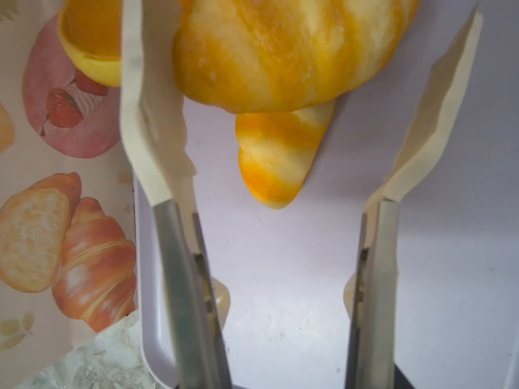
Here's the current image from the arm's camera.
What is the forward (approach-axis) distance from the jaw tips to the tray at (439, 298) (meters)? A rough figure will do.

0.05 m

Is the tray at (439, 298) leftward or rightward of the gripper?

right

